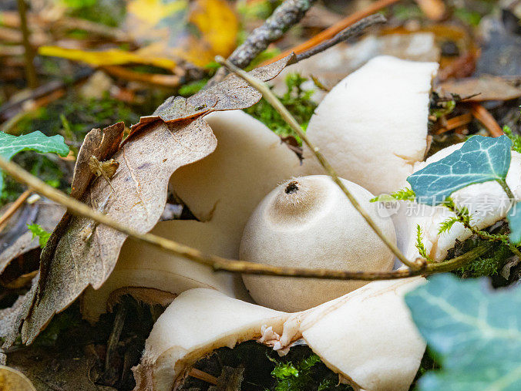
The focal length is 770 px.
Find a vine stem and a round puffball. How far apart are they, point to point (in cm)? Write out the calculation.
Vine stem: pixel (318, 156), depth ≈ 12.9 cm
Round puffball: pixel (312, 241), depth ≈ 14.2 cm
Difference across the image ≈ 1.5 cm
Depth difference = 14.2 − 12.9 = 1.3 cm
Total distance = √(difference across the image² + depth difference²) = √(1.5² + 1.3²) = 2.0 cm
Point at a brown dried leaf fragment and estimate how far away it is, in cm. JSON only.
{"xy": [128, 193], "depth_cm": 13.8}
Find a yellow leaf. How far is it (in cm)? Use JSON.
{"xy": [108, 56], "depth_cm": 22.1}
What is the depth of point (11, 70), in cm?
29.0
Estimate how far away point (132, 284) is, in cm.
14.6
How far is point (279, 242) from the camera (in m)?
0.15
